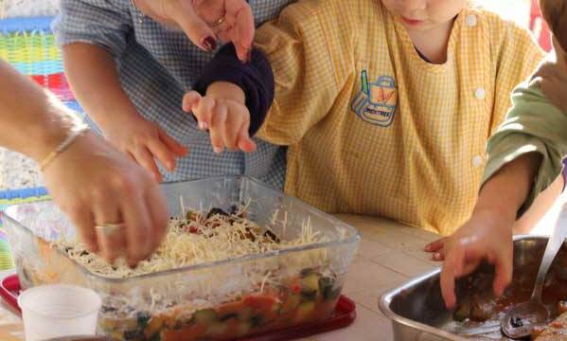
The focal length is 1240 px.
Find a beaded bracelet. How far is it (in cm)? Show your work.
Pixel: (63, 146)
Edges: (40, 168), (85, 125)
Apparent size = √((85 − 40)² + (168 − 125)²) = 62 px
Physical size ≈ 5.8 cm
Depth = focal length × physical size ÷ apparent size = 1240 × 5.8 ÷ 62 = 116.0 cm
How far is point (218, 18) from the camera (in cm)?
171.9
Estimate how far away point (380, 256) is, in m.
1.691
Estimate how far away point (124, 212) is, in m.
1.138
